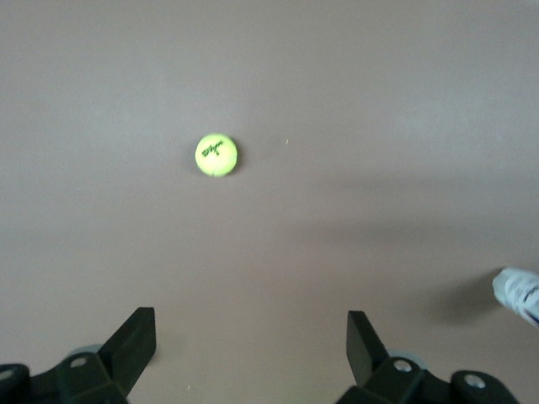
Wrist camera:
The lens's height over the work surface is 59.0 centimeters.
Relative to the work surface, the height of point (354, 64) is 0.0 centimeters.
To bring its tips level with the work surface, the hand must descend 43.9 centimeters.
